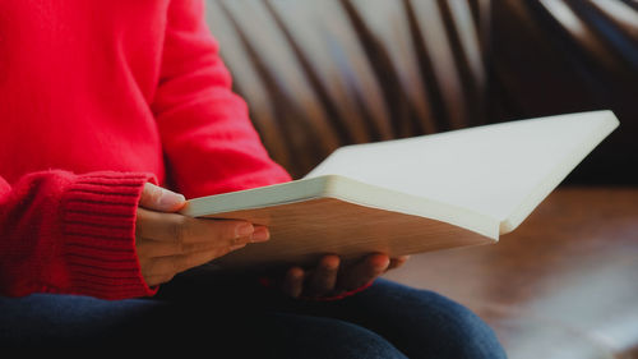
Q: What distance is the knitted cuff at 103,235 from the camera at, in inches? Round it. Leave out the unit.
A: 34
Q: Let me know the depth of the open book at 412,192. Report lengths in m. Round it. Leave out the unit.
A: 0.99
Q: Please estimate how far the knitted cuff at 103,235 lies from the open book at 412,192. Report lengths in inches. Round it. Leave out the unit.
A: 11
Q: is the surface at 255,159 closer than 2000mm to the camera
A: Yes.
